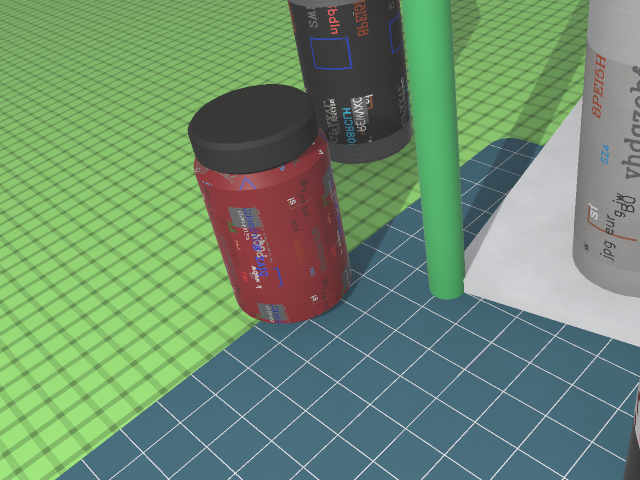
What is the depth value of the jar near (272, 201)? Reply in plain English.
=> Approximately 0.295 metres.
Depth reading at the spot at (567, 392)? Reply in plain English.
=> Around 0.288 metres.
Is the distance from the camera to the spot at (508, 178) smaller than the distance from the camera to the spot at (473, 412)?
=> Nope.
